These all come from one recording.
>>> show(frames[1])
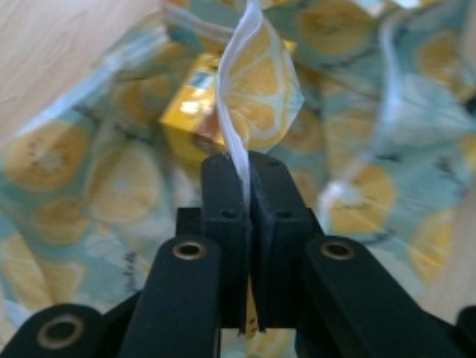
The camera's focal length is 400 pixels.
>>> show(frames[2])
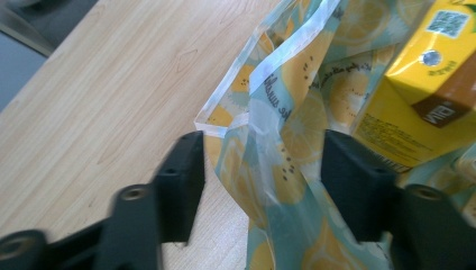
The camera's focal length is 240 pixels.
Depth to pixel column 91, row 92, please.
Estimated at 280 mm.

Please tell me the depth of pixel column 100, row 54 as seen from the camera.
294 mm.

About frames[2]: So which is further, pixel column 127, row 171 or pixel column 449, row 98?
It's pixel column 127, row 171.

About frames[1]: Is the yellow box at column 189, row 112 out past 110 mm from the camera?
Yes

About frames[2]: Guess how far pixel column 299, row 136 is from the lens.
It's 188 mm away.

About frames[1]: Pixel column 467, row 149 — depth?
The depth is 209 mm.

